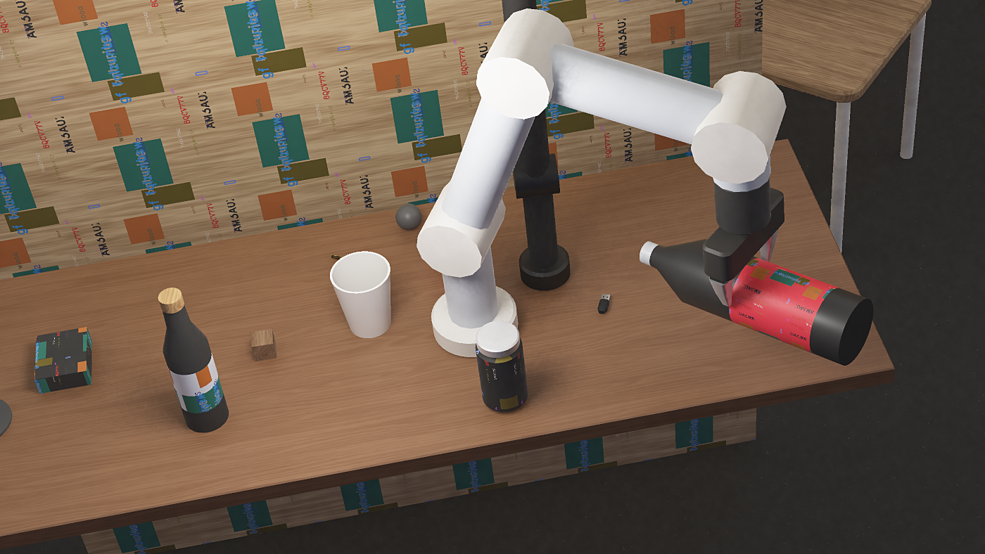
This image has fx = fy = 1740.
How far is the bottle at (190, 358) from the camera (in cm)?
223.2
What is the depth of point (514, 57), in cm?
202.0
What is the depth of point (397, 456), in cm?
229.0
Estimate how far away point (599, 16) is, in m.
2.697
